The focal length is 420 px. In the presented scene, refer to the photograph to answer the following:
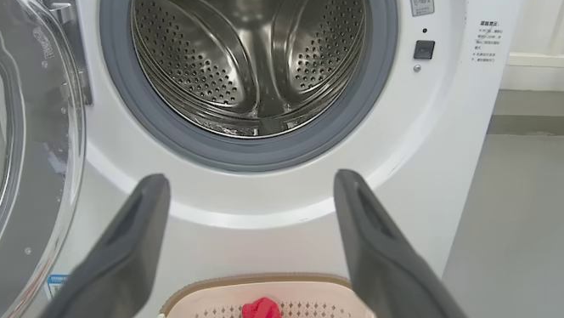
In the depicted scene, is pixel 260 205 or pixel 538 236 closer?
pixel 260 205

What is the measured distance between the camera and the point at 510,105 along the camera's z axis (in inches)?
58.78

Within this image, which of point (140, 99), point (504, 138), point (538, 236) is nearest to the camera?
point (140, 99)

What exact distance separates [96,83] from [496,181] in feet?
3.54

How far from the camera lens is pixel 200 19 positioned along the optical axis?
2.611ft

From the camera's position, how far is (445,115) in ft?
1.66

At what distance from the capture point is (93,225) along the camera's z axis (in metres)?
0.54

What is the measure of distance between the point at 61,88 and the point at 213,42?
0.53 metres

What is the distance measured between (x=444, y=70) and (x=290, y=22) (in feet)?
1.19

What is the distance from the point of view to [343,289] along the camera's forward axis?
1.971 ft

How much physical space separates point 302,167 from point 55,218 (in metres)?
0.31

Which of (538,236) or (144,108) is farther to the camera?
(538,236)

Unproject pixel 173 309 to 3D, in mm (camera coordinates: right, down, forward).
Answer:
(-144, 202, 553)

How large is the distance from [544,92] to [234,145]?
5.238 feet

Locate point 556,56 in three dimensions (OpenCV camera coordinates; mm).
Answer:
(994, -369, 1493)

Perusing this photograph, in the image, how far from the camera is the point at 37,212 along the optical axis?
13.58 inches

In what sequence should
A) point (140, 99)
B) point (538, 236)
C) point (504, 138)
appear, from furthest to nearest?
point (504, 138) → point (538, 236) → point (140, 99)

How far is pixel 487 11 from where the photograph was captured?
450 millimetres

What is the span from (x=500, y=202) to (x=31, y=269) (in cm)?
107.5

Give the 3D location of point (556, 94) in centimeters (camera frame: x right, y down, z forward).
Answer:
(108.1, -25.1, 163.3)

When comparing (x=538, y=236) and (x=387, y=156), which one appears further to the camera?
(x=538, y=236)

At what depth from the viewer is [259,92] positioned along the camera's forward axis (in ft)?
2.85

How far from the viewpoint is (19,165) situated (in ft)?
1.17
